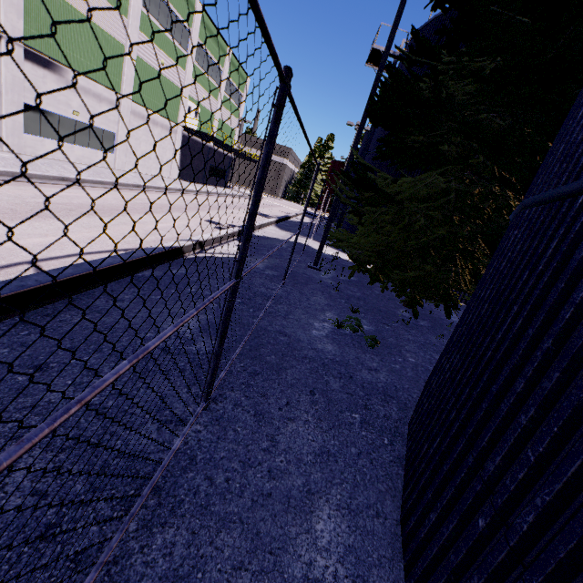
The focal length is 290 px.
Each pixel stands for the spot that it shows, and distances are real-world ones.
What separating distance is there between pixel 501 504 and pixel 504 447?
285mm

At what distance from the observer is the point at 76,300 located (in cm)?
487

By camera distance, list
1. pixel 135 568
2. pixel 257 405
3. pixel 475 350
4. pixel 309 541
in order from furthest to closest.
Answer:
pixel 257 405
pixel 475 350
pixel 309 541
pixel 135 568

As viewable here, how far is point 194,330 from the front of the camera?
176 inches

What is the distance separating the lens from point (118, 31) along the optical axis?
19.0 metres

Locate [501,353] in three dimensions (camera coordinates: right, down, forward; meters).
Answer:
(1.46, 0.43, 2.03)

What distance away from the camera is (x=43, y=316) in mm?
4148

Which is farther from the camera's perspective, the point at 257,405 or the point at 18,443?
the point at 257,405

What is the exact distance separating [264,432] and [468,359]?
2.11 meters

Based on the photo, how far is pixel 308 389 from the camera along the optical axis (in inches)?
155

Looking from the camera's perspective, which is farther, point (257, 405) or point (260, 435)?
point (257, 405)

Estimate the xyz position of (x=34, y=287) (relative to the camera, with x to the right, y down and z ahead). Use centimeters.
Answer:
(-353, -6, 400)

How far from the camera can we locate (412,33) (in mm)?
8188

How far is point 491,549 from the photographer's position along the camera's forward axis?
1.49 m

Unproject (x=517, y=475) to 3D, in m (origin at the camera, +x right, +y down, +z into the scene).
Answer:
(1.16, 0.94, 1.50)

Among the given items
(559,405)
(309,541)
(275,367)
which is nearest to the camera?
(559,405)

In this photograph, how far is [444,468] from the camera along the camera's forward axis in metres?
2.18

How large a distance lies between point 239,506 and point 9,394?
2.40 metres

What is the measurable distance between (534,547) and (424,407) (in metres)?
2.27

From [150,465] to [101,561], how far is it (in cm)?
72

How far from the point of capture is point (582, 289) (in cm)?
154

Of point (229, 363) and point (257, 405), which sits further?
point (229, 363)

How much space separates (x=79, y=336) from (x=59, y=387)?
114 cm
